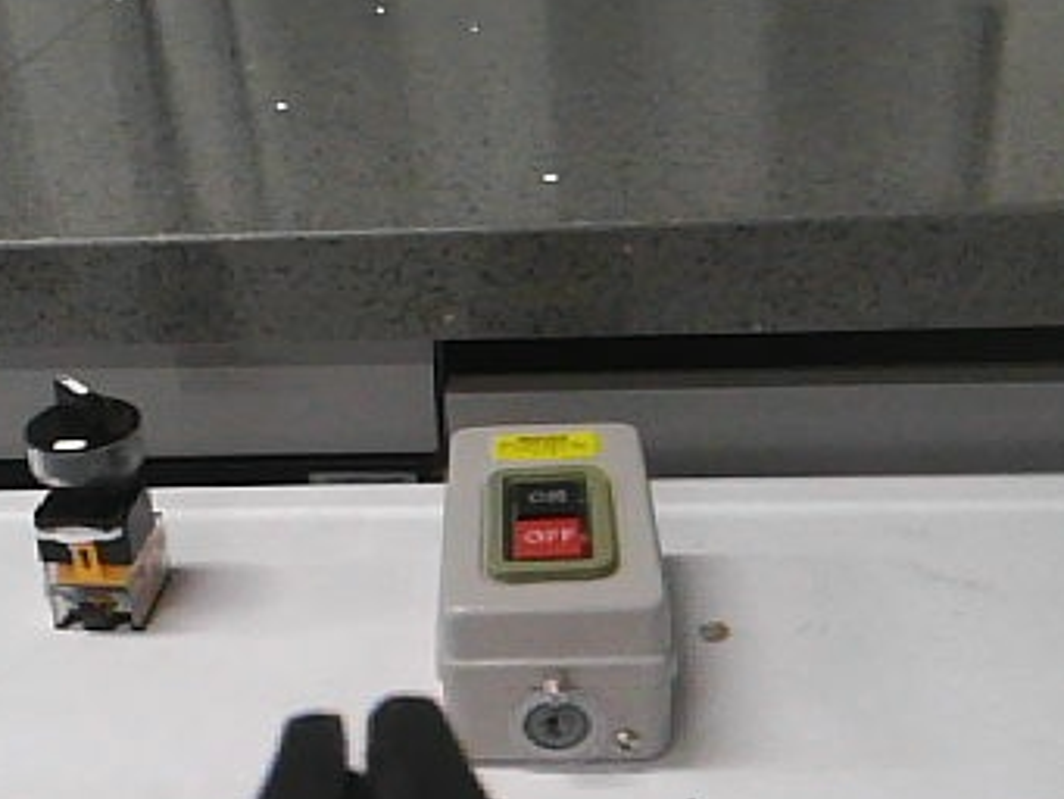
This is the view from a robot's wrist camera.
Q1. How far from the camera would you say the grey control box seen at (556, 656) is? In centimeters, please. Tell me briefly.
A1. The grey control box seen at (556, 656) sits 38.0 centimeters from the camera.

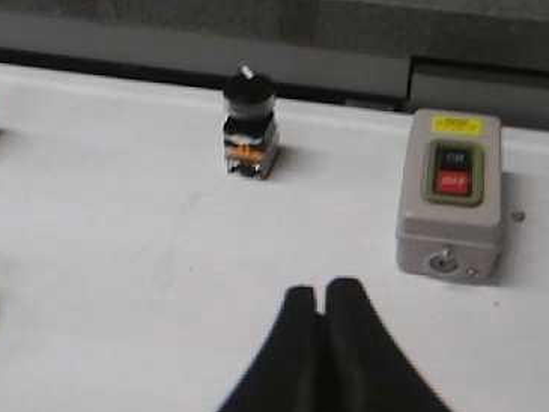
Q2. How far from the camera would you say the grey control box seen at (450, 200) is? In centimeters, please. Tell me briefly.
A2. The grey control box seen at (450, 200) sits 41.9 centimeters from the camera.

